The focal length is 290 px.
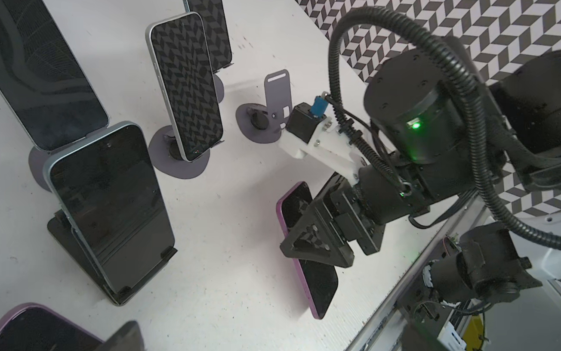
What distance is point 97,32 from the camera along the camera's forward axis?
1.495 feet

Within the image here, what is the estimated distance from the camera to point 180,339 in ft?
0.993

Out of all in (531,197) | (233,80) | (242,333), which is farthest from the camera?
(531,197)

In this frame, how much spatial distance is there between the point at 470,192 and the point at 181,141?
0.942ft

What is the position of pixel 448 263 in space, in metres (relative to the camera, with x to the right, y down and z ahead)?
(0.259, 0.127, 0.465)

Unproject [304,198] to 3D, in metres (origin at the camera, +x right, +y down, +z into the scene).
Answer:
(0.028, 0.025, 0.337)

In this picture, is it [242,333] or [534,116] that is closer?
[534,116]

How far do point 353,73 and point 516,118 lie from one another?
561 millimetres

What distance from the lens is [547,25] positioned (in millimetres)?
529

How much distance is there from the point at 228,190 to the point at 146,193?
0.559ft

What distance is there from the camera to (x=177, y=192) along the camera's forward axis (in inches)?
14.96

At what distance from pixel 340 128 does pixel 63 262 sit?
0.312 m

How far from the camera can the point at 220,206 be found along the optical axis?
0.397 m

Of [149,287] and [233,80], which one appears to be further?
[233,80]

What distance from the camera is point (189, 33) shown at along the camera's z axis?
0.305m

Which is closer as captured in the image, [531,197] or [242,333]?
[242,333]

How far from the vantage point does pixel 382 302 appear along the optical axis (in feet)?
1.444

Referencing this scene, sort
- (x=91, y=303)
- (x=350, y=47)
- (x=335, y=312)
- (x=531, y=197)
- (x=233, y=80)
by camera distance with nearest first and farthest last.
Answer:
(x=91, y=303), (x=335, y=312), (x=233, y=80), (x=531, y=197), (x=350, y=47)

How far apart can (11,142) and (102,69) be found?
0.526 feet

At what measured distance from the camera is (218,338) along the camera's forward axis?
0.319 m

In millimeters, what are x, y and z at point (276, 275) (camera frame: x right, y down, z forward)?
(-6, 124, 384)

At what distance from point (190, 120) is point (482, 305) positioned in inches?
19.46

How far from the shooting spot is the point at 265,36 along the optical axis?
662 mm
